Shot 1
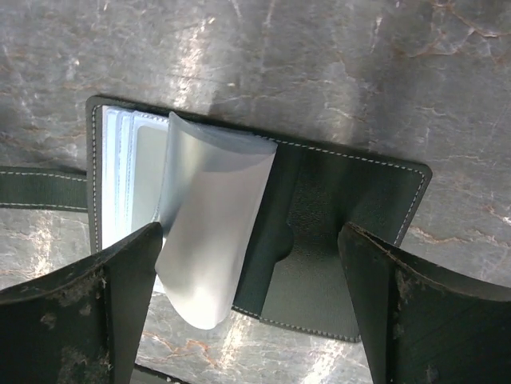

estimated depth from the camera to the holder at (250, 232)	14.7 cm
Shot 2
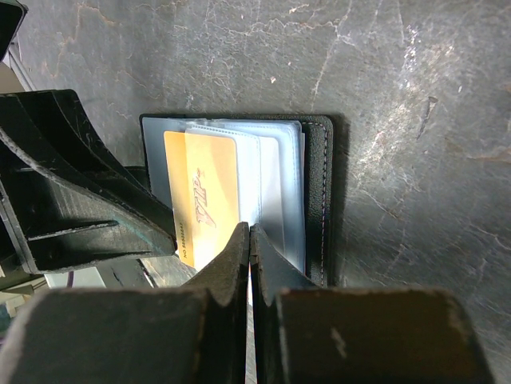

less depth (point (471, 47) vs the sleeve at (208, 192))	point (471, 47)
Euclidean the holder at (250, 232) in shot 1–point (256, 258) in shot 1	2.4 cm
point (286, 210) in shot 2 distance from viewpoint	13.5 cm
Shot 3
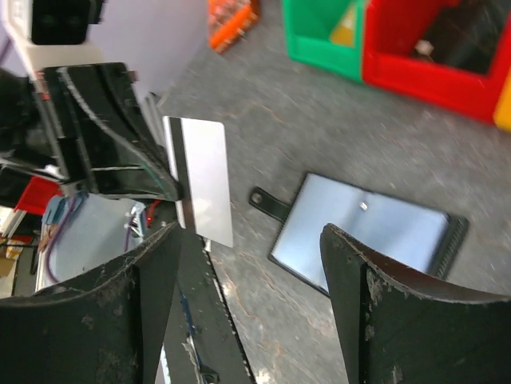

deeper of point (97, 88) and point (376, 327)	point (97, 88)
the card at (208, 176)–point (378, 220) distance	15.1 cm
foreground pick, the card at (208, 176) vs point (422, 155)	the card at (208, 176)
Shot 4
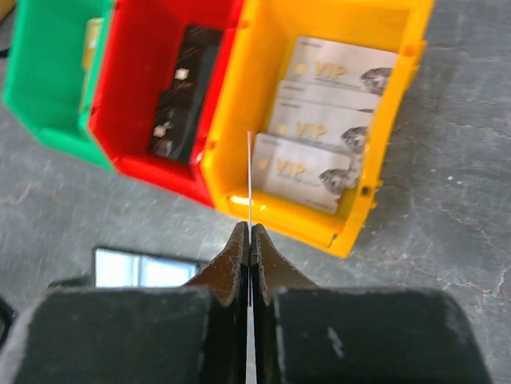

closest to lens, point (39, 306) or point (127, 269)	point (39, 306)
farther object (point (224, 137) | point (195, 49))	point (195, 49)
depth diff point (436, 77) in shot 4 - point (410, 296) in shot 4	21.5 cm
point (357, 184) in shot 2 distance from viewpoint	11.7 cm
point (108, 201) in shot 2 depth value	17.0 cm
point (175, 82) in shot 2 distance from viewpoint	19.1 cm
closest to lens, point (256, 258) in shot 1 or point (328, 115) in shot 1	point (328, 115) in shot 1
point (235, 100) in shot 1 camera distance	13.7 cm
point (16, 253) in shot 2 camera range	17.6 cm
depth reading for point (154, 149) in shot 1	14.8 cm
